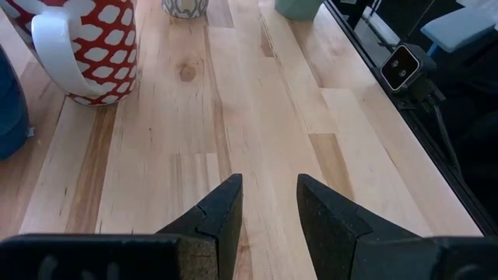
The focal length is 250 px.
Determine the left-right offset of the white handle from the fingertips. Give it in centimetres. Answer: 12.4 left
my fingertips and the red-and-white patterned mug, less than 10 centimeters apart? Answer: No.
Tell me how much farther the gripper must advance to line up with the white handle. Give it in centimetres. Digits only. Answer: 6.0
